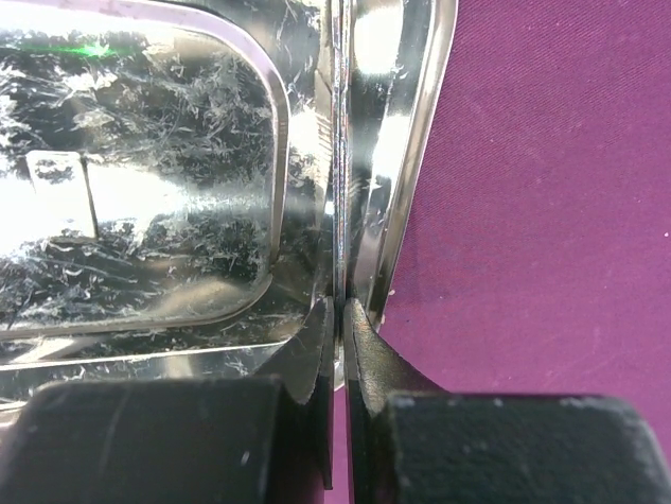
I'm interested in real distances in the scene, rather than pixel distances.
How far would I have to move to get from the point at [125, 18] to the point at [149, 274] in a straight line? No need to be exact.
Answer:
That's roughly 71 mm.
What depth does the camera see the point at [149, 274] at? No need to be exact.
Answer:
Estimated at 132 mm.
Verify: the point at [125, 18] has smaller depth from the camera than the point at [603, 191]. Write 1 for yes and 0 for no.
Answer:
1
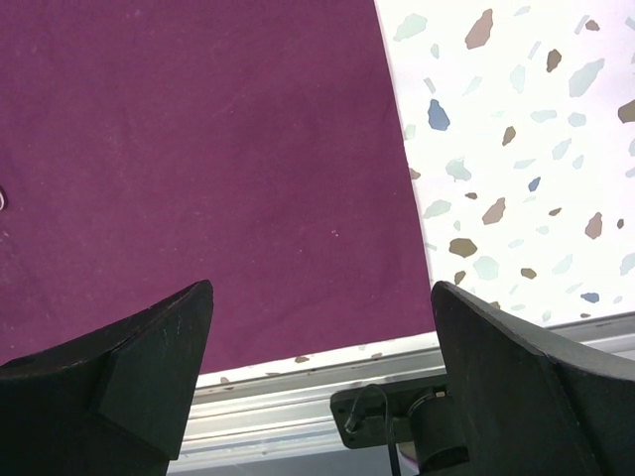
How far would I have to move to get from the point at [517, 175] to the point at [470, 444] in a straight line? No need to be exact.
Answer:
That's roughly 209 mm.
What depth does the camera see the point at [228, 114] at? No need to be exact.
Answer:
Estimated at 255 mm.
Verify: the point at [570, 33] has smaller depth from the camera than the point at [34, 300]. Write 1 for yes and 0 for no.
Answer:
1
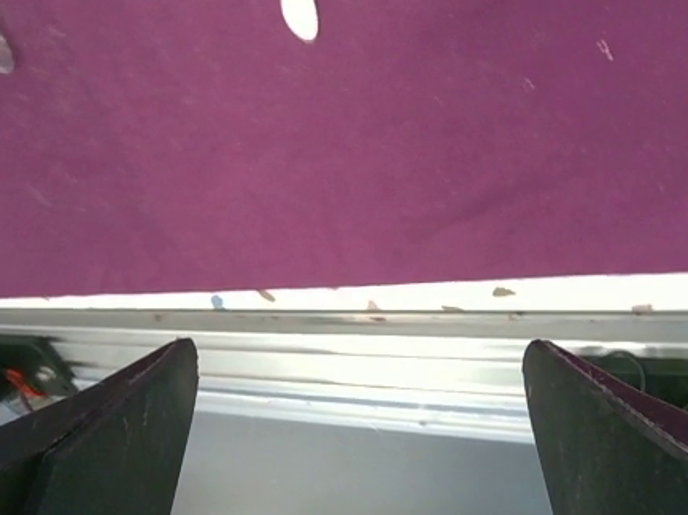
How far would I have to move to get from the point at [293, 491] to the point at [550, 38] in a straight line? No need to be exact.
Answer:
That's roughly 439 mm.
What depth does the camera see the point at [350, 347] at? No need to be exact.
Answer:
Estimated at 392 mm.
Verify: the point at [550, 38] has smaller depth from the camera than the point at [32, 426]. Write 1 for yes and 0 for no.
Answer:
0
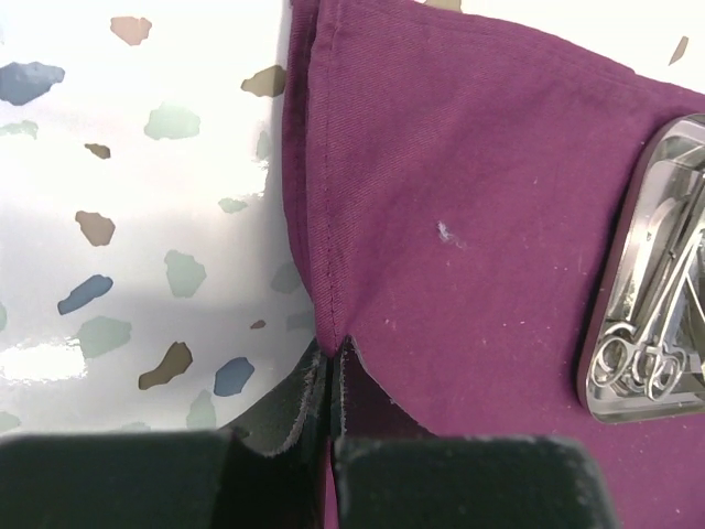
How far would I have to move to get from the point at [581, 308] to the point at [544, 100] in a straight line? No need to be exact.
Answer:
That's roughly 102 mm.
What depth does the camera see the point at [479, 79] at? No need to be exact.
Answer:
Estimated at 157 mm.
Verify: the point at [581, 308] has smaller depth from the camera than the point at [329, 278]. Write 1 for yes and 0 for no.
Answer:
0
